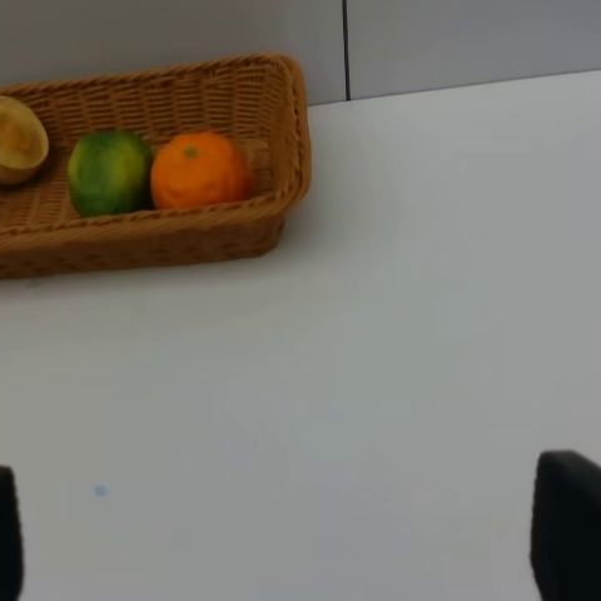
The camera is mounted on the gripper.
The gripper must shift which way to line up with the tan basket near [100, 244], left or right? Use a full sentence. The tan basket near [100, 244] is positioned to the gripper's left.
800 mm forward along the gripper axis — would that still leave it short of the tan basket near [100, 244]? Yes or no? No
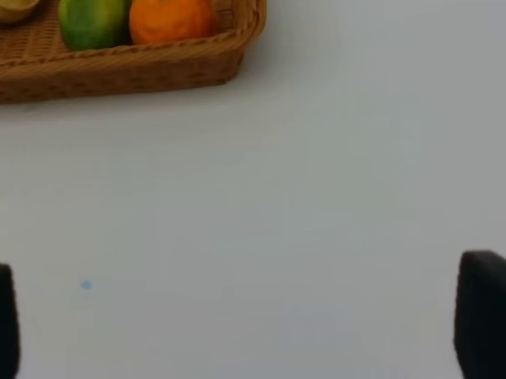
The gripper must shift which way to line up with the orange near [173, 11], left or right? Use a full sentence. The orange near [173, 11] is positioned to the gripper's left.
790 mm forward along the gripper axis — would that still leave it short of the green fruit near [94, 13]? Yes or no? No
